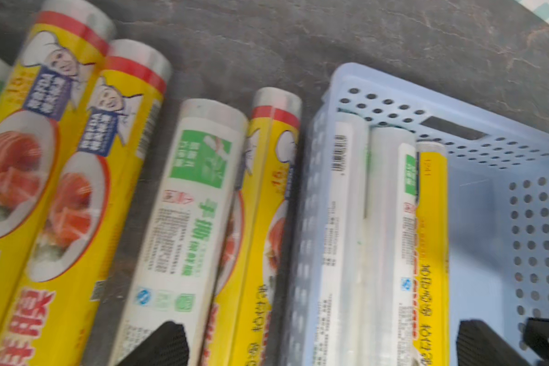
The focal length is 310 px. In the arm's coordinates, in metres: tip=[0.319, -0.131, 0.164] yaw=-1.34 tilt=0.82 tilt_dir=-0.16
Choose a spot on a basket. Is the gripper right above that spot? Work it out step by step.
Basket: at (519, 233)
Going straight down, the gripper lands at: (248, 299)
Offset right in the image ≈ 0.276 m
Offset up in the image ≈ 0.047 m
Image right, in the arm's axes = (cos(yaw), sin(yaw)) = (cos(-1.34), sin(-1.34)) = (0.229, -0.973)
Image up, in the arm's axes = (-sin(yaw), cos(yaw)) = (0.973, 0.229)
Move = offset right × image right + offset up × image up = 0.276 × (0.229, -0.973) + 0.047 × (0.973, 0.229) = (0.109, -0.258) m
New position = tip + move = (0.319, -0.131) + (0.109, -0.258) = (0.428, -0.389) m
Length of the move = √(0.109² + (-0.258)²) = 0.280 m
Lined up (within 0.02 m)? 0.280 ≥ 0.02, so no
